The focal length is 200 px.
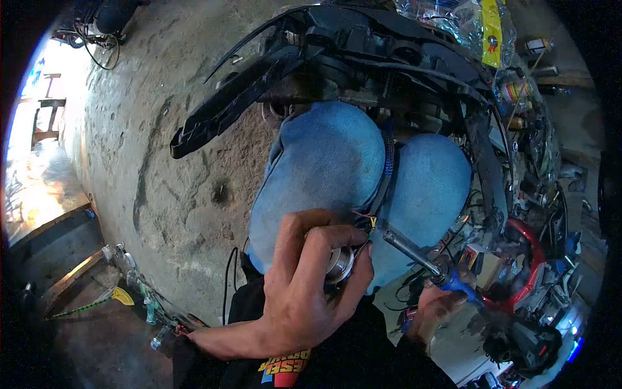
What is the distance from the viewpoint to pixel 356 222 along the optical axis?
0.179 m

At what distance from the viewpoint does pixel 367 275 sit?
0.514ft

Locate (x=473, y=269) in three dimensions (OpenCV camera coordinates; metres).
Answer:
(0.663, 0.301, 0.566)

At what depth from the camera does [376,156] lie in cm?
16.3

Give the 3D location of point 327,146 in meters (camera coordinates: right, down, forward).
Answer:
(0.013, -0.040, 0.159)

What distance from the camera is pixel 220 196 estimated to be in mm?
661

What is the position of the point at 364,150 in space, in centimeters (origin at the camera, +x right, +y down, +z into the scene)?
(4.5, -3.8, 15.9)

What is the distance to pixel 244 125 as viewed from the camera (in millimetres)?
606

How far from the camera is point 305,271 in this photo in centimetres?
12.6

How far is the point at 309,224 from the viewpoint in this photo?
0.144 metres

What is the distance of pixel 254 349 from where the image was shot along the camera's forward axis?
0.560 feet

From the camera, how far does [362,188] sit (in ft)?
0.562

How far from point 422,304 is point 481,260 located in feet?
1.980
